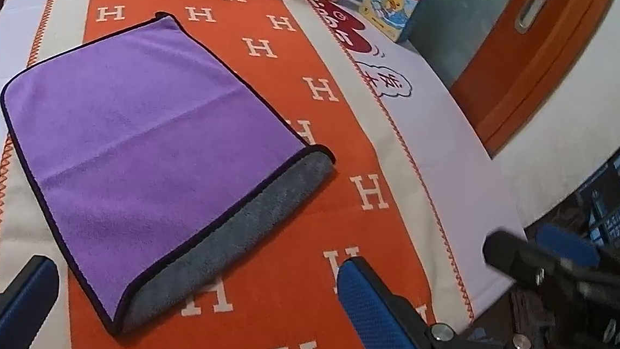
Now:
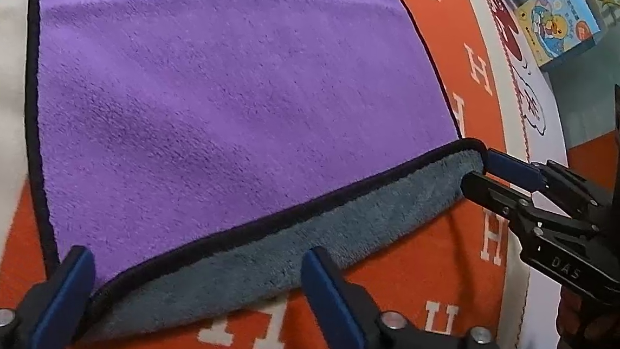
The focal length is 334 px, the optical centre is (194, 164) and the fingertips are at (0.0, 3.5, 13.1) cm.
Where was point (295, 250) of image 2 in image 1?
[209, 251]
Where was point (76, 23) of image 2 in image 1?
[60, 184]
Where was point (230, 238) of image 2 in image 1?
[171, 256]
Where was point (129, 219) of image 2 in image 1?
[123, 266]
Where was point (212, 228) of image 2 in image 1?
[162, 255]
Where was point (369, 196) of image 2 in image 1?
[241, 211]
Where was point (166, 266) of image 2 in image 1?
[145, 279]
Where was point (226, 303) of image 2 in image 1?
[185, 288]
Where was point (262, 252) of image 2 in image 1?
[191, 257]
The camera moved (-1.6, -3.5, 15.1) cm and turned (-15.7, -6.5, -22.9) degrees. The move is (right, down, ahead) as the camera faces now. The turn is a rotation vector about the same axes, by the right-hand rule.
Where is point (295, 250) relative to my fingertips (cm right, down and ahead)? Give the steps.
Same point in image 1: (209, 251)
Lens distortion: small
With the camera's turn undone = (209, 251) rotated by (15.7, 6.5, 22.9) degrees = (229, 167)
Parallax in y = 167 - 250 = -83 px
Pixels from centre = 167 - 164 = 3 px
Depth = (focal length × move down - pixels from centre × move ahead) / parallax = (334 × (-3.5) - 3 × 15.1) / (-83) = (-1169 - 45.3) / (-83) = -1214.3 / (-83) = 14.6 cm
Right of the camera ≈ 4.7 cm
Down from the camera ≈ 4.0 cm
Offset = (right, down, depth) - fingertips = (4.7, 4.0, 14.6) - (0.0, 3.5, 13.1) = (4.7, 0.5, 1.5) cm
Between the fingers? maybe
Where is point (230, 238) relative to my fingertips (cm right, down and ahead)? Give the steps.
Same point in image 1: (171, 256)
Lens distortion: small
With the camera's turn undone = (171, 256) rotated by (15.7, 6.5, 22.9) degrees = (193, 156)
Parallax in y = 156 - 238 = -82 px
Pixels from centre = 156 - 164 = -8 px
Depth = (focal length × move down - pixels from centre × move ahead) / parallax = (334 × (-3.5) - (-8) × 15.1) / (-82) = (-1169 - (-120.8)) / (-82) = -1048.2 / (-82) = 12.8 cm
Right of the camera = (x - centre x) × depth / focal length = (230 - 194) × 12.8 / 334 = 1.4 cm
Down from the camera = (y - centre y) × depth / focal length = (238 - 164) × 12.8 / 334 = 2.8 cm
Offset = (right, down, depth) - fingertips = (1.4, 2.8, 12.8) - (0.0, 3.5, 13.1) = (1.4, -0.7, -0.3) cm
Between the fingers? yes
